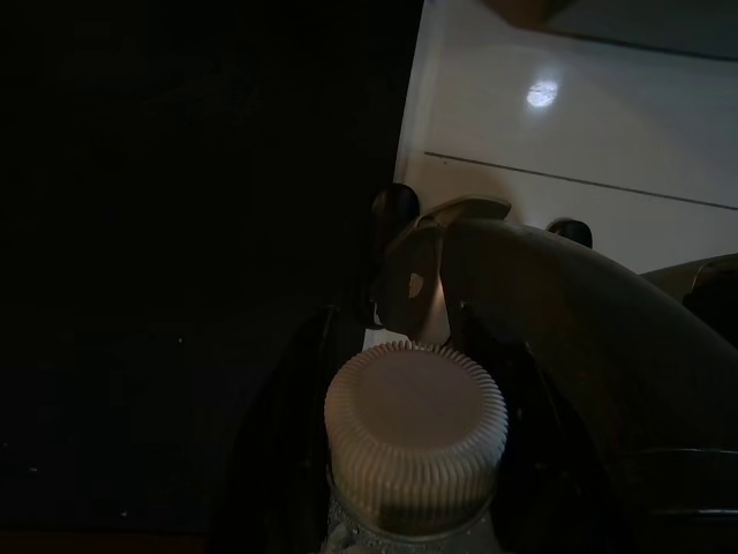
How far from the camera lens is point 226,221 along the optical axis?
0.602 metres

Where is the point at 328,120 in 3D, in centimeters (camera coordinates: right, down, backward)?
(-5.5, -18.9, -57.6)

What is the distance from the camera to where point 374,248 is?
626 mm

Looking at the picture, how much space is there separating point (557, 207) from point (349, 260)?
0.287 m

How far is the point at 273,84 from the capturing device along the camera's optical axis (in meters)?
0.563

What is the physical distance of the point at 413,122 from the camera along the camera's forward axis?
0.580m

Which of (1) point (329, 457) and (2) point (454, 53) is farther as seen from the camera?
(2) point (454, 53)

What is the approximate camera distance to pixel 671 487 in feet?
0.251

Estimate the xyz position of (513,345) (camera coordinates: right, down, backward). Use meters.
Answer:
(0.026, 0.013, -0.087)

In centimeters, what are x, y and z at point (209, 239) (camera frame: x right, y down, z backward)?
(-21.1, -4.4, -60.2)

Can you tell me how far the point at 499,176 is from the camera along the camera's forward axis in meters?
0.605

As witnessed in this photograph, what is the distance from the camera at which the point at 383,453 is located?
6.6 centimetres

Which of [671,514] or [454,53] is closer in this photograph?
[671,514]

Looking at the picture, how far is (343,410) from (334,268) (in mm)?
552

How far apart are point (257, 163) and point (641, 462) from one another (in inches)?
22.37

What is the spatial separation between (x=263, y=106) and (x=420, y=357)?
555 mm

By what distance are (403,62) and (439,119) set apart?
3.17 inches

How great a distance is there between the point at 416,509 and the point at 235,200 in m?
0.575

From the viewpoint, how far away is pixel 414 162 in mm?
589

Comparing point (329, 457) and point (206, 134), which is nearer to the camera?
point (329, 457)

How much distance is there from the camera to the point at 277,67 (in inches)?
21.93
